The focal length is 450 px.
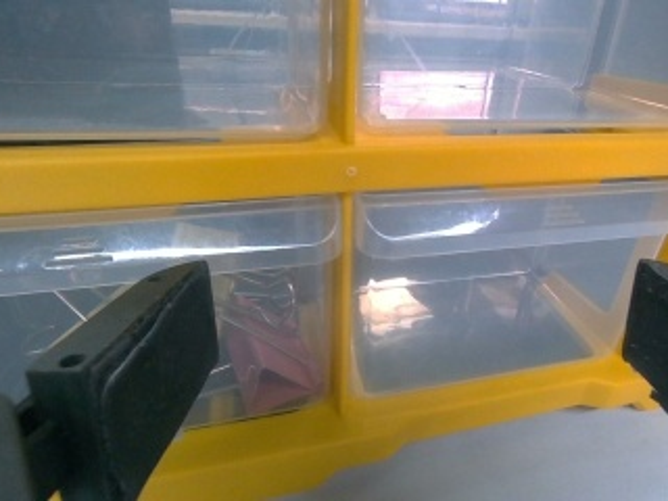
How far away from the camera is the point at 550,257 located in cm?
14.9

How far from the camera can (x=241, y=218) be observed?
0.111 meters

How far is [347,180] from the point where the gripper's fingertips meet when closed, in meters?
0.030

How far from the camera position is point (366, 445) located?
0.153 m

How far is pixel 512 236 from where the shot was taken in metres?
0.123

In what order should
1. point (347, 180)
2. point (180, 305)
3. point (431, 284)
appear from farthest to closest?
1. point (431, 284)
2. point (347, 180)
3. point (180, 305)

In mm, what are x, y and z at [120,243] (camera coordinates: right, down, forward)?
(-48, -2, 108)

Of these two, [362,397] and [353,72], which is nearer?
[353,72]

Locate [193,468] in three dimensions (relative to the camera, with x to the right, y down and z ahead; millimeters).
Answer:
(-42, 66, 141)

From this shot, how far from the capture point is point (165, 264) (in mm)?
109

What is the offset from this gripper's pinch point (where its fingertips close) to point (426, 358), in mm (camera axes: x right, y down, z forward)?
(13, 30, 46)

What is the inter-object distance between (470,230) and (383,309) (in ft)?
0.129

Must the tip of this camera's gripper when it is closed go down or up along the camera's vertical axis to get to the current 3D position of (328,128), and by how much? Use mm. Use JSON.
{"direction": "up", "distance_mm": 37}

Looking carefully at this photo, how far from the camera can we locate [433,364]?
0.160 meters

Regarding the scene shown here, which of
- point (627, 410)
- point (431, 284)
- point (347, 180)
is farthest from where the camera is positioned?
point (627, 410)

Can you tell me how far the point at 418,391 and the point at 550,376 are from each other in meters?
0.054

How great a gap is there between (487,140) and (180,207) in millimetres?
79

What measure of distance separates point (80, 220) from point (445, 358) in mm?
120

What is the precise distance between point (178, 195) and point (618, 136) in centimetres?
12.2

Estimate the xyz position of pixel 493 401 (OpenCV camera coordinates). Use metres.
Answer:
(0.059, 0.056, 0.163)

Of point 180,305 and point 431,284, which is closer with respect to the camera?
point 180,305

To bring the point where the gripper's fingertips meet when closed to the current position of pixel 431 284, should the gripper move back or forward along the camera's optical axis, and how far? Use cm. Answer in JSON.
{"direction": "forward", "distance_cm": 3.1}

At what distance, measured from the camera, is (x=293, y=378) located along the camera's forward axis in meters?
0.149

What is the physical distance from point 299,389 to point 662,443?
0.485 ft

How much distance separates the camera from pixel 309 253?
0.112m

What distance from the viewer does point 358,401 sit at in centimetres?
15.7

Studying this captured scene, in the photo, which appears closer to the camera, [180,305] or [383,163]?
[180,305]
